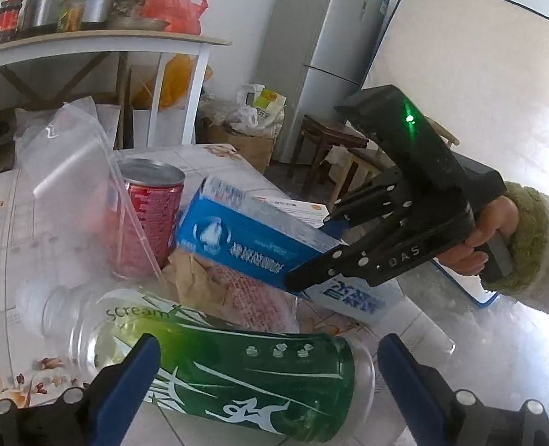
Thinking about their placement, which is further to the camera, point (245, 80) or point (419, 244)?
point (245, 80)

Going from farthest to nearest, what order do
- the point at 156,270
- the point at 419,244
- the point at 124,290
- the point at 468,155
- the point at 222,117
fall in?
the point at 222,117 > the point at 468,155 > the point at 156,270 > the point at 419,244 > the point at 124,290

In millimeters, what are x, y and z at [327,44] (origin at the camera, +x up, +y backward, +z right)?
(1194, -1584, 354)

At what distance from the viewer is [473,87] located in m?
1.185

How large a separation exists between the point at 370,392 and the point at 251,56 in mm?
2370

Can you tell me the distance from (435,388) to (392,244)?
0.392 feet

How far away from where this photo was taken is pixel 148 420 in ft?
0.442

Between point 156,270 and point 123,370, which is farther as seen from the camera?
point 156,270

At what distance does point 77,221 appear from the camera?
13.6 cm

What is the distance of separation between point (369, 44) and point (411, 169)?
211.1cm

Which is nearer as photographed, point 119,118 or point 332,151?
point 119,118

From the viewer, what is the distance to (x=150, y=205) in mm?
196

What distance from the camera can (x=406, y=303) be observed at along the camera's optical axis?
1.019 feet

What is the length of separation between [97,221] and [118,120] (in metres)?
1.303

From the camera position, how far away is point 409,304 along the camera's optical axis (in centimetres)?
31.1

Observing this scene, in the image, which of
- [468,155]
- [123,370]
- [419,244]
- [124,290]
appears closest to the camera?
[123,370]

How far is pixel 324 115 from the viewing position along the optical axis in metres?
1.924

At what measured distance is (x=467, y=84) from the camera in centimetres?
121.0

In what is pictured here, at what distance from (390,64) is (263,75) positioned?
3.099ft

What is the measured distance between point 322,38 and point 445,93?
823 mm

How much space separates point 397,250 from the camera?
0.168m

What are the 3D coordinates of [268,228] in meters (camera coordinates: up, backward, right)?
(-0.003, -0.190, -0.004)

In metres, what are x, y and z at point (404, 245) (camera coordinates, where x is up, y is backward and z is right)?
(-0.012, -0.167, 0.083)
